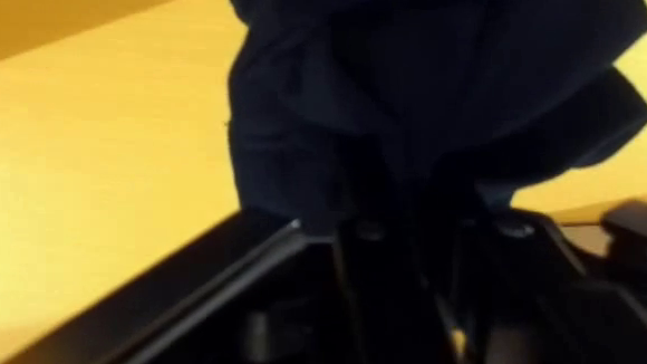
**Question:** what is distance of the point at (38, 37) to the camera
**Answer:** 47.9cm

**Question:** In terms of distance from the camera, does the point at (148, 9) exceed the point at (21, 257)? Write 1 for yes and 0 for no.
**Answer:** 0

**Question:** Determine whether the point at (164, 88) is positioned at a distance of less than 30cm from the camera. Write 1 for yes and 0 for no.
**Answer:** 0

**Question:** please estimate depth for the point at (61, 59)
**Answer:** 49.2cm

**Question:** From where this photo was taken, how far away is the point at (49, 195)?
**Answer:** 61.0cm

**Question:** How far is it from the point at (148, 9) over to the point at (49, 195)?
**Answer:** 21.8cm

